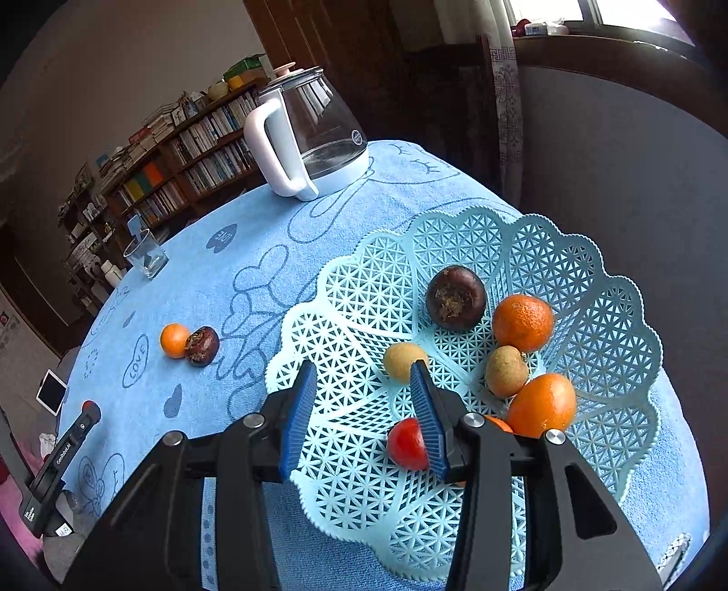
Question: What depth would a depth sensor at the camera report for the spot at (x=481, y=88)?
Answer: 69.2 centimeters

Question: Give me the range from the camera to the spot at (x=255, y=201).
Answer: 45.2 centimeters

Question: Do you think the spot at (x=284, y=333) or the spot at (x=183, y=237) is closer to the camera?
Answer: the spot at (x=284, y=333)

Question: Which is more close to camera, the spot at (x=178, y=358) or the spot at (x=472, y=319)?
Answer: the spot at (x=472, y=319)

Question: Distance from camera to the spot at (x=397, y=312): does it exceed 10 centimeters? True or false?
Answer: true

